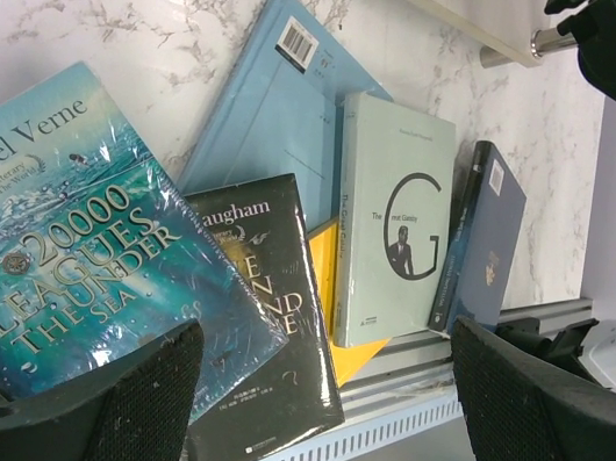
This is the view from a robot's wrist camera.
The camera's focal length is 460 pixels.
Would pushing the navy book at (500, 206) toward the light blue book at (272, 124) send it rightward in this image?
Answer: no
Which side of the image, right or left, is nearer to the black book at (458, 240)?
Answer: right
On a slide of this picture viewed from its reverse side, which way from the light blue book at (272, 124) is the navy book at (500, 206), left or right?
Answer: left
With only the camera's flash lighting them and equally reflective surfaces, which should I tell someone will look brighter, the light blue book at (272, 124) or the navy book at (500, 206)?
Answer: the light blue book
